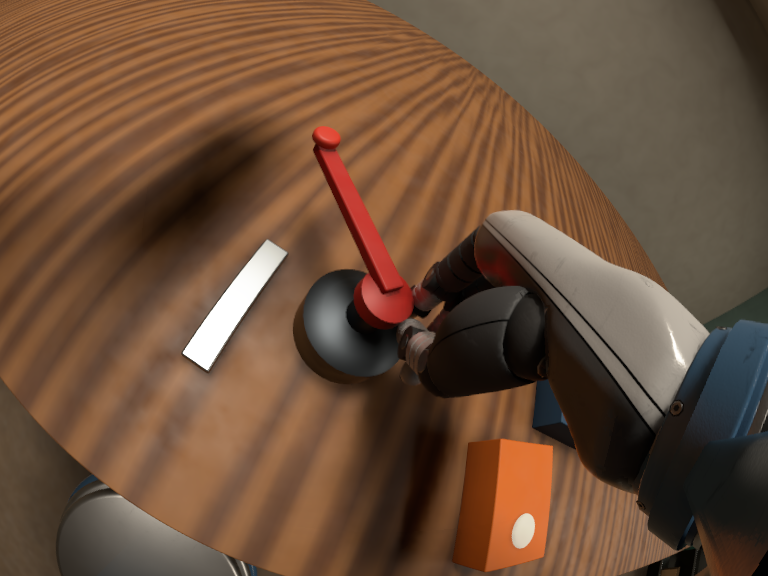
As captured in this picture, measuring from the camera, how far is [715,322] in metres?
3.565

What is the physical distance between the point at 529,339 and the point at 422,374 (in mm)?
72

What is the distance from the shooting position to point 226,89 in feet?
1.200

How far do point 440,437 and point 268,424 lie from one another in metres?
0.173

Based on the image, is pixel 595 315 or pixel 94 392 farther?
pixel 94 392

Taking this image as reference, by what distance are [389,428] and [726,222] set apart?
5665 mm

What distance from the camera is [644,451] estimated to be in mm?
50

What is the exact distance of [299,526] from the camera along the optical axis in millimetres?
193

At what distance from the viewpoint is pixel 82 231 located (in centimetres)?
19.4

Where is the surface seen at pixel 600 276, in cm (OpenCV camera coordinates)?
(6.5, -0.3, 7.7)

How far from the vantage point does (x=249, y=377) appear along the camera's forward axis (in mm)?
233

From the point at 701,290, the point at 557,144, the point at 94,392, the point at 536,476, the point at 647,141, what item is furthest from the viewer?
the point at 701,290

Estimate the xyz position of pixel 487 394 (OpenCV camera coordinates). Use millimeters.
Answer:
(126, 130, 350)

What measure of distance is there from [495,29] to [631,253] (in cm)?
283.9

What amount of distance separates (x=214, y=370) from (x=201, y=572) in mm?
698

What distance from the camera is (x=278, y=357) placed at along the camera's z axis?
0.254m

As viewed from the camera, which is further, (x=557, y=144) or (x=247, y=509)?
(x=557, y=144)

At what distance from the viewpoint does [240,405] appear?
0.719ft

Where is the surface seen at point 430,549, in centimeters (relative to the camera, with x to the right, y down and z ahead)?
(4.6, 25.7, 22.8)

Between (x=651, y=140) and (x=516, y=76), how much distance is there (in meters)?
1.876

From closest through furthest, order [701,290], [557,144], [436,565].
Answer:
[436,565], [557,144], [701,290]

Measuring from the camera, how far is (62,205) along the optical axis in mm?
187

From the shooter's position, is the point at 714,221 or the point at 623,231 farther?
the point at 714,221
